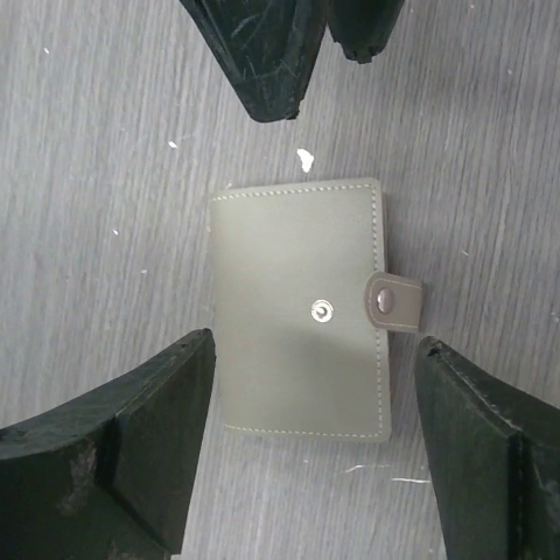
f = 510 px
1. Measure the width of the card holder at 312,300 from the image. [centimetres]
roughly 9 cm
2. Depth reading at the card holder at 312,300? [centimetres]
roughly 20 cm
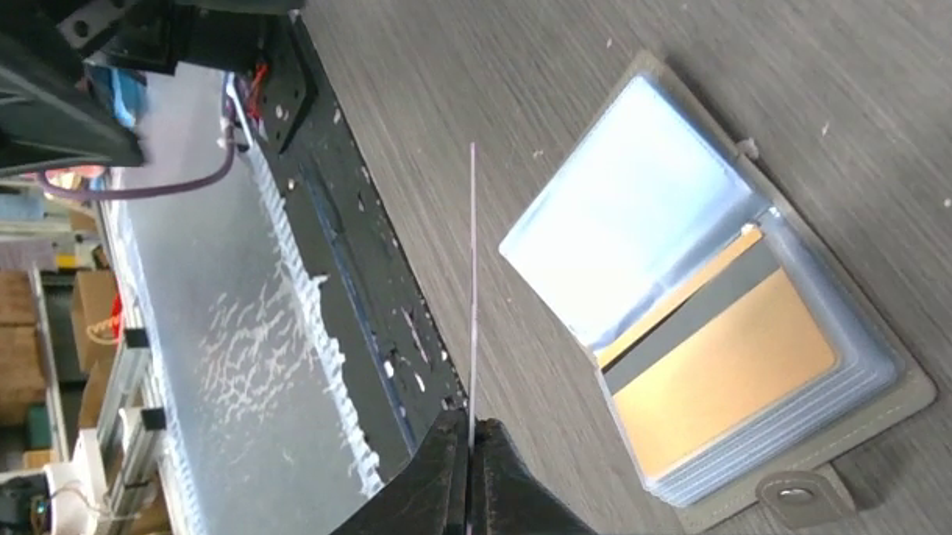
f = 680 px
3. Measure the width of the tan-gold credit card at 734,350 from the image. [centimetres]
roughly 5 cm
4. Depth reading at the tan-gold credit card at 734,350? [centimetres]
roughly 23 cm
